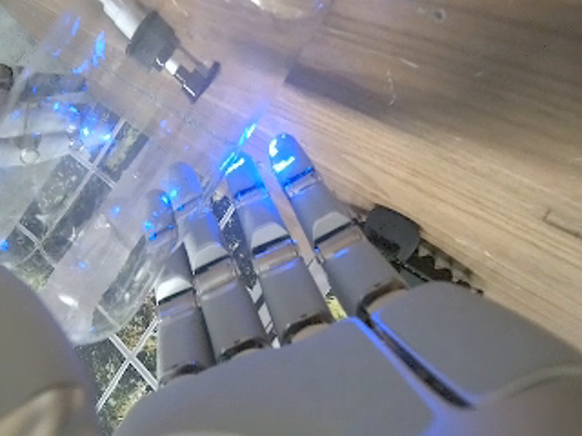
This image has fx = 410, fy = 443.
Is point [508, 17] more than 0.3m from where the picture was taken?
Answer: Nope
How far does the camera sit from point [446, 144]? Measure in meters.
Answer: 0.182m
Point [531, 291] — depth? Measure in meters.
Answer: 0.235m
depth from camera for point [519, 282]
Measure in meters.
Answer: 0.236m
